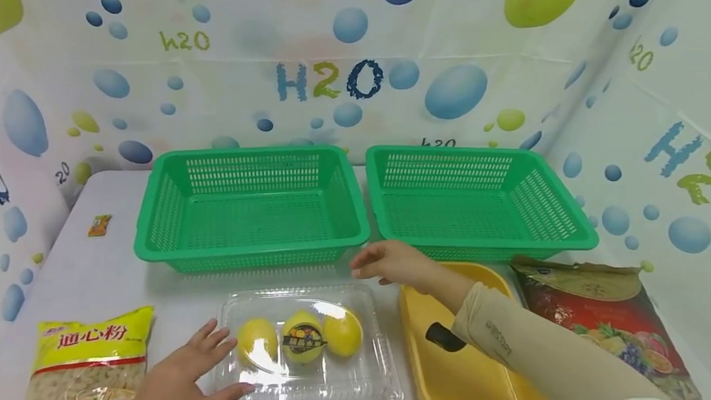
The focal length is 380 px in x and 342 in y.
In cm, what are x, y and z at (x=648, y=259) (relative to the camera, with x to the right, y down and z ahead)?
(48.8, 11.2, 69.0)

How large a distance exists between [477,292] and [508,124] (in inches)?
22.06

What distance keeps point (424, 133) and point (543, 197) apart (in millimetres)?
272

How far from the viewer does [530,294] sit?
2.050 ft

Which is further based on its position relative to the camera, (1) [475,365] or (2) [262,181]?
(2) [262,181]

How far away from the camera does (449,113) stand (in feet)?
2.678

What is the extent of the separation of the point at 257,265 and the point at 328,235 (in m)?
0.147

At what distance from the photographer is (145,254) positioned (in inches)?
19.49

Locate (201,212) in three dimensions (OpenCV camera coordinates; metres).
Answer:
(-0.290, 0.026, 0.682)

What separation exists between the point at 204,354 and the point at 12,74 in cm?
60.6

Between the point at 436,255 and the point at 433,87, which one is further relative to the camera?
the point at 433,87

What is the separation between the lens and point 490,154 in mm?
803

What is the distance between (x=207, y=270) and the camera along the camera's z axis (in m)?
0.595

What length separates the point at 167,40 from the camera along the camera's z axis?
0.591m

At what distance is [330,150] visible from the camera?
719 mm

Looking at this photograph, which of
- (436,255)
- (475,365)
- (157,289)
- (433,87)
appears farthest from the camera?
(433,87)

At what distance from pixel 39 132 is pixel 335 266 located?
1.922 feet

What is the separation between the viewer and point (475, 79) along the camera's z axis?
2.514ft

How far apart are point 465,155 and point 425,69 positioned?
0.208m

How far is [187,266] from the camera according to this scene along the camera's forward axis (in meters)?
0.586

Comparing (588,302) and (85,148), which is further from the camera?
(85,148)

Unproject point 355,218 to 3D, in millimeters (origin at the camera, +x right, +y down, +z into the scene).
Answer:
(-1, 32, 608)

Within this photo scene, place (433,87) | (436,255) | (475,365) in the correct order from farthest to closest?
(433,87), (436,255), (475,365)
